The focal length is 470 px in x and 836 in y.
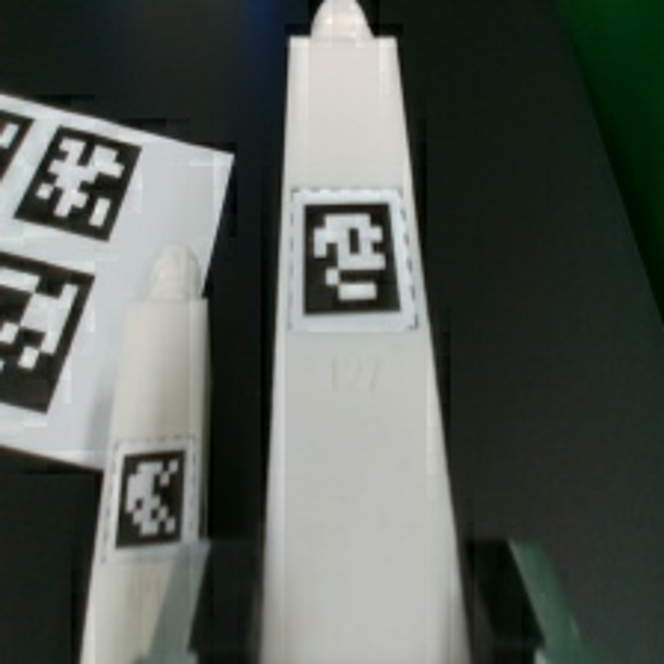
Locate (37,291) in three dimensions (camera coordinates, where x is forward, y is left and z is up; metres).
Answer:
(0.214, 0.137, 0.009)

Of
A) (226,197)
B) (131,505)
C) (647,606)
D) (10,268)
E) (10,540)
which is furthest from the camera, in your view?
(226,197)

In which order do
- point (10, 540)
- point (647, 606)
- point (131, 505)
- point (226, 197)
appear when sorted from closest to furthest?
point (131, 505)
point (10, 540)
point (647, 606)
point (226, 197)

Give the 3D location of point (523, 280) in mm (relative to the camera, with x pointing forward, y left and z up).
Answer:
(260, -103, 15)

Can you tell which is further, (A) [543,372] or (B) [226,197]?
(B) [226,197]

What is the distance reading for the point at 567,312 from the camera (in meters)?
0.254

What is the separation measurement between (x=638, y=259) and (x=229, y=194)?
9.50 inches

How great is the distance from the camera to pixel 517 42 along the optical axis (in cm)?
38.0

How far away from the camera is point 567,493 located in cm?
20.6

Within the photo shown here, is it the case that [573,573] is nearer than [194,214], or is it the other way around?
[573,573]

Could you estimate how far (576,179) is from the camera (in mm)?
309

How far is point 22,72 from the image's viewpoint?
0.279 metres

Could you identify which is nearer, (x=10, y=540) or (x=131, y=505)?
(x=131, y=505)

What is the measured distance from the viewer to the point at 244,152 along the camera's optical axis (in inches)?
10.80

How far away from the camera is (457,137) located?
31.1 cm

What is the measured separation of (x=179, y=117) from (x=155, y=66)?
0.035 meters

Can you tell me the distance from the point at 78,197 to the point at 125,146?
0.032 meters

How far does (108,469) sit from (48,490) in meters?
0.046

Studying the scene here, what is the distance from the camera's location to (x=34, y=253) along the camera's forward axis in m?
0.223

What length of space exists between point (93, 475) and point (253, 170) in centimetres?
12.9

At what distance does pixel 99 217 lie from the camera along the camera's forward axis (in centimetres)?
23.7

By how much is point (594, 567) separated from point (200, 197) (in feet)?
0.695

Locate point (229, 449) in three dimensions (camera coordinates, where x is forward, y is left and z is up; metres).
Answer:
(0.193, 0.044, -0.028)
